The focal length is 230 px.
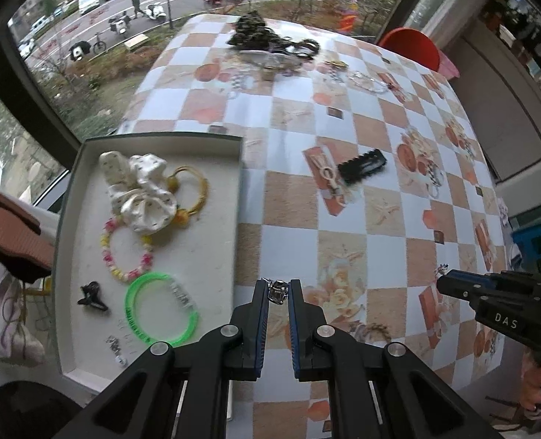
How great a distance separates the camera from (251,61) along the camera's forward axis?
0.327m

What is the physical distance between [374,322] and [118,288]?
293 mm

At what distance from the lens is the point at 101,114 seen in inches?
44.86

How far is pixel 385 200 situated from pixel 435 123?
0.906ft

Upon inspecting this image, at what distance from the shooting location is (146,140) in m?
0.227

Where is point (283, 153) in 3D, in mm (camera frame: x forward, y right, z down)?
(278, 16, -83)

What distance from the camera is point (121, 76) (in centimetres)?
127.4

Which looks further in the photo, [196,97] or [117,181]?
[196,97]

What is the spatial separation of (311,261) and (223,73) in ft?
1.023

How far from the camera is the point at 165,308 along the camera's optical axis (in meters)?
0.201

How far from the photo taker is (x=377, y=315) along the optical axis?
0.233 m

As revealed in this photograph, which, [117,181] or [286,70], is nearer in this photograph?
[117,181]

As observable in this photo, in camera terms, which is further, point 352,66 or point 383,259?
point 352,66

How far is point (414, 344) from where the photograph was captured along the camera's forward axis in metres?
0.225

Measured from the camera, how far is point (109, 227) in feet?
0.681

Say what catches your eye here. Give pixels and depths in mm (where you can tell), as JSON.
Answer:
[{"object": "green bangle", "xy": [161, 309]}, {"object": "black toothed hair clip", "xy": [361, 165], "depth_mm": 283}, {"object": "red chair", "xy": [413, 47]}, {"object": "yellow hair tie", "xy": [193, 189]}, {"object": "open grey box", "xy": [154, 137], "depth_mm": 225}, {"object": "small black clip", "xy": [92, 297], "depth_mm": 177}]

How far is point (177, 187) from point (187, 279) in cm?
10.1

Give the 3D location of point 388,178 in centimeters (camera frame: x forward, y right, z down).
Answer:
(29.2, 16.8, -6.0)
